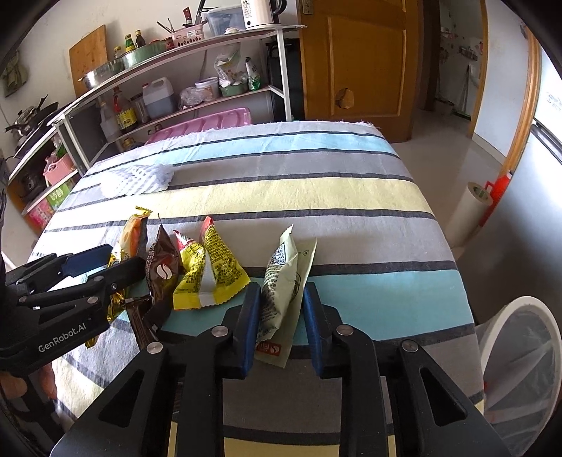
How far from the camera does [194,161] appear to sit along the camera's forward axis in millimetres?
250

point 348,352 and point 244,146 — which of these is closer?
point 348,352

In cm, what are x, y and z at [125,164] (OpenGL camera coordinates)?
(-27.2, 12.7, -29.5)

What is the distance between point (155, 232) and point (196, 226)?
0.043 m

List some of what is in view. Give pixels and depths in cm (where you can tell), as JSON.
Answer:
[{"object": "brown coffee wrapper", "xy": [162, 274], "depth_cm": 12.8}, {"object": "pale green wrapper", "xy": [284, 274], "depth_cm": 11.3}, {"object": "plastic liner", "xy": [519, 351]}]

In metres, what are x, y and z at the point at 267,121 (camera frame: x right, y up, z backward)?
(-0.074, 0.709, -1.209)

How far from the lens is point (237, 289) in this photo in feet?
0.422

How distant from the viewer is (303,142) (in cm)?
24.9

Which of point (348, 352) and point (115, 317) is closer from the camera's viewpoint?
point (348, 352)

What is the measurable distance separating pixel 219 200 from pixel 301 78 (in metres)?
1.006

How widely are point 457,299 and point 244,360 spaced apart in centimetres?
14.2

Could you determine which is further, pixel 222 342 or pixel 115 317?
pixel 115 317

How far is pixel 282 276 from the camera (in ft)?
0.370

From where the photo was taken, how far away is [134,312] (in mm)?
104

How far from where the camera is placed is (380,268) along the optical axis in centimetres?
13.1

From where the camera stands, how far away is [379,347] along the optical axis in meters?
0.067

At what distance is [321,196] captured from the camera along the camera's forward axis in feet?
0.591

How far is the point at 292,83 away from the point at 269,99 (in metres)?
0.229
